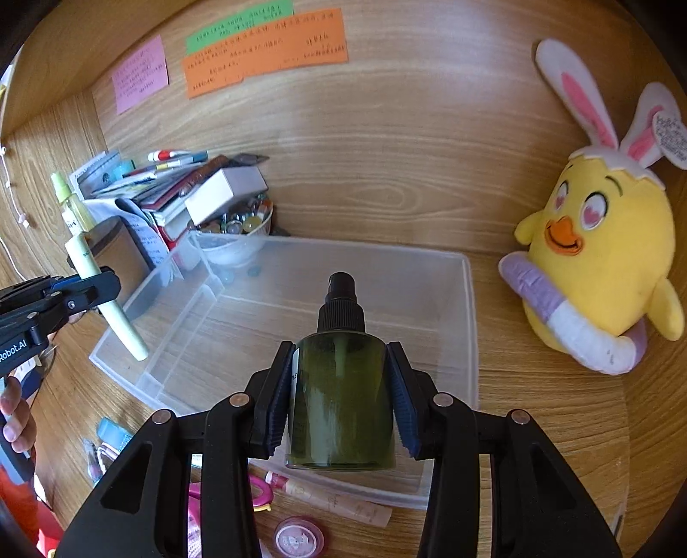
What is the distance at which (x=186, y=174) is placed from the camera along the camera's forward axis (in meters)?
0.26

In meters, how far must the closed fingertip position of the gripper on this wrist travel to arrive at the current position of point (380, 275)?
0.09

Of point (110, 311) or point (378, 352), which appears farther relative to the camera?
point (110, 311)

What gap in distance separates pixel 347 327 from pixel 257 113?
265 millimetres

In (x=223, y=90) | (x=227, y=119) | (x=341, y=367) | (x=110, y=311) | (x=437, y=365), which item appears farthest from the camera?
(x=227, y=119)

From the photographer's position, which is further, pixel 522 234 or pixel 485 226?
pixel 485 226

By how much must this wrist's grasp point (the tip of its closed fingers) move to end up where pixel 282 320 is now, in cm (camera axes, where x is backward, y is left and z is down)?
(-11.6, 5.4, -0.3)

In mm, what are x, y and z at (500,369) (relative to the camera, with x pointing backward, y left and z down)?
(-182, -134, 70)

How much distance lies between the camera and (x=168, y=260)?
209mm

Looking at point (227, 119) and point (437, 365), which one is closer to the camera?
point (437, 365)

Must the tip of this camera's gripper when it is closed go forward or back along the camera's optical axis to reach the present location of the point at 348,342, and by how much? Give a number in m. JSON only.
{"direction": "back", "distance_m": 0.033}

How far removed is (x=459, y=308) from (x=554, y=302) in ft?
0.23

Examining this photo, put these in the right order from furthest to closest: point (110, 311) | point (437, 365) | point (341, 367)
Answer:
point (437, 365)
point (110, 311)
point (341, 367)

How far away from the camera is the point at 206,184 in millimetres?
242

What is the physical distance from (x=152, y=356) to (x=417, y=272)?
0.25 metres

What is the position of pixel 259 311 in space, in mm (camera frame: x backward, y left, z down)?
(-255, 79, 26)

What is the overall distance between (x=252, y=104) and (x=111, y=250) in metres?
0.23

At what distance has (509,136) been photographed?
18.7 centimetres

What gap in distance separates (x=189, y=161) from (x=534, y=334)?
16.80 inches

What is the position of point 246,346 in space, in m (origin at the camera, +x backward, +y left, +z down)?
(-0.227, 0.083, 0.055)

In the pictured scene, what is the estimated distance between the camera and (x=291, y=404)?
0.291ft

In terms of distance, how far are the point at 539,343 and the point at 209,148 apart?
437mm

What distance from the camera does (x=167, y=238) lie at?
266 millimetres

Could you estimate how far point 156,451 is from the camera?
0.156ft

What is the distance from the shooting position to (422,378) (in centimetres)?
9.1

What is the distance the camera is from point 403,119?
0.701 feet

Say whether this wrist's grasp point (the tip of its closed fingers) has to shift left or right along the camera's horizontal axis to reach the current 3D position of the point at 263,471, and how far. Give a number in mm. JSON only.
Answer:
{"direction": "left", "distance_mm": 53}
